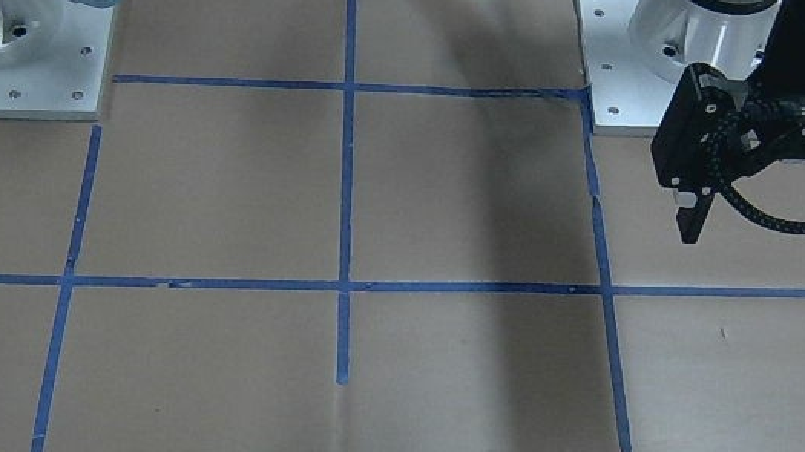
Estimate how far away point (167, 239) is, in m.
0.988
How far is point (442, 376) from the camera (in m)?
0.927
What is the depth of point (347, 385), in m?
0.915
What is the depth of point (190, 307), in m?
0.948
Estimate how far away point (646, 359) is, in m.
0.946
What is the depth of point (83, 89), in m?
1.052
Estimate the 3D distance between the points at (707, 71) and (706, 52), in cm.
60.3
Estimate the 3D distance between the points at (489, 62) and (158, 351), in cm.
46.2
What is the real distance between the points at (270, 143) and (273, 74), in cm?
9.6
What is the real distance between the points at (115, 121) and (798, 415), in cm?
69.9
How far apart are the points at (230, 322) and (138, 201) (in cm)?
16.2
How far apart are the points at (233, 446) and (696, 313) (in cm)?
43.1
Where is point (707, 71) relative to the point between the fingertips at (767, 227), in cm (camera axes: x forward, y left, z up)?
-8.5, 5.6, 6.3
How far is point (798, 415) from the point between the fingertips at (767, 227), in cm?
37.0
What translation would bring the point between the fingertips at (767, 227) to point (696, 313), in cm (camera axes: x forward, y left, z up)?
37.7, -5.6, -2.6
